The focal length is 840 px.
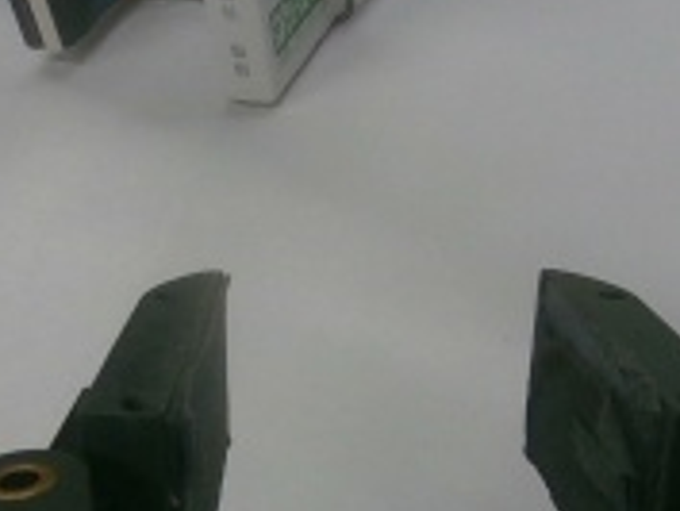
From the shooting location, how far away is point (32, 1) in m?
0.263

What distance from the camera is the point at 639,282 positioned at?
0.625 feet

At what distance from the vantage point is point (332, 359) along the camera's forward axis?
0.188 meters

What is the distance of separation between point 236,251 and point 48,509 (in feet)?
0.499

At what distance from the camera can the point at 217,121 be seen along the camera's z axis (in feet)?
0.827

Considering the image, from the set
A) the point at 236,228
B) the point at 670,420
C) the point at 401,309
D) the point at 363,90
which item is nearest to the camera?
the point at 670,420

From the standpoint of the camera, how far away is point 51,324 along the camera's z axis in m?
0.206

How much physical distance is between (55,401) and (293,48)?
0.406 feet

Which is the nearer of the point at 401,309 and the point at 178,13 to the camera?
the point at 401,309

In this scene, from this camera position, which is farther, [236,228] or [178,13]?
[178,13]

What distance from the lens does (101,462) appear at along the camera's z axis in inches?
2.84

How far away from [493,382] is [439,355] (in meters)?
0.014

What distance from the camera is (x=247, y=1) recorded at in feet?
0.734

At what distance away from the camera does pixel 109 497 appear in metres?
0.073

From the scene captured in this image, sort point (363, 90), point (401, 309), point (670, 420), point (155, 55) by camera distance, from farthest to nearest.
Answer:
point (155, 55)
point (363, 90)
point (401, 309)
point (670, 420)

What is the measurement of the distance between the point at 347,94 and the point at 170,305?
168mm

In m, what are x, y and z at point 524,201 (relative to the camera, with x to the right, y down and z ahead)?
(0.046, -0.013, 0.213)

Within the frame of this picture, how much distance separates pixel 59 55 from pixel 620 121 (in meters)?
0.187

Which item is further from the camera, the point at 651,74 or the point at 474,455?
the point at 651,74

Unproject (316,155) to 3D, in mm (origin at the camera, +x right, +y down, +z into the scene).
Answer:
(-7, -28, 236)

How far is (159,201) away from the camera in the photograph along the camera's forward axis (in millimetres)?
232

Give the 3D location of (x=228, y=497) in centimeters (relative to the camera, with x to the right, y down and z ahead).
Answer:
(-2.3, 5.0, 16.8)

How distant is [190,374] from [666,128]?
0.180 metres
